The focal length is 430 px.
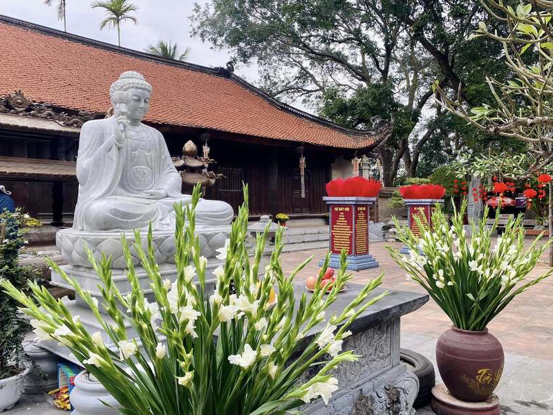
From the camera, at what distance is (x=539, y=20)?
7.63 feet

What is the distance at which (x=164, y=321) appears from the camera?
3.38ft

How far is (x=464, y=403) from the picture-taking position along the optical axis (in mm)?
2449

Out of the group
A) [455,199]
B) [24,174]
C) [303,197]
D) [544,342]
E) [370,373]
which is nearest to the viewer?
[370,373]

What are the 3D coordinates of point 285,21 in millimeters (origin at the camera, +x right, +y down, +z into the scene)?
(363, -7659, 17699)

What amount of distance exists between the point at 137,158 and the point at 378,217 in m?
13.4

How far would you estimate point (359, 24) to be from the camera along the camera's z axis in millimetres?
17825

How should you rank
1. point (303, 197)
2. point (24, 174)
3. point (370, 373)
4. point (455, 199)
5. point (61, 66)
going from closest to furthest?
point (370, 373), point (24, 174), point (61, 66), point (303, 197), point (455, 199)

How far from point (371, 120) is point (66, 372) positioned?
43.6 ft

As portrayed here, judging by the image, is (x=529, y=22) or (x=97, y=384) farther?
(x=529, y=22)

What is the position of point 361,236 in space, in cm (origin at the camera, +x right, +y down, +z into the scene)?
(164, 57, 829)

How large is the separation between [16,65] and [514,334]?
10.9 meters

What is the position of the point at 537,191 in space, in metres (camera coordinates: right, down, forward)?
(8.01, -0.48, 13.05)

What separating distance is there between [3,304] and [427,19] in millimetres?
15179

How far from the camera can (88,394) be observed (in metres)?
2.11

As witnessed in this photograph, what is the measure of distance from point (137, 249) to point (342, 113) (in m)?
17.1

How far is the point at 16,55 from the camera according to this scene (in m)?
10.3

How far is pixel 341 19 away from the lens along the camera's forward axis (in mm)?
17603

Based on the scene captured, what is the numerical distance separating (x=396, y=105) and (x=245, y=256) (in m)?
16.6

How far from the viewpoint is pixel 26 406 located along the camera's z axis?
8.95 ft

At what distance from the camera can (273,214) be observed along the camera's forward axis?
41.6ft

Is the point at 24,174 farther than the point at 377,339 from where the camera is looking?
Yes

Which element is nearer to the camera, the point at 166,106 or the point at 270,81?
the point at 166,106
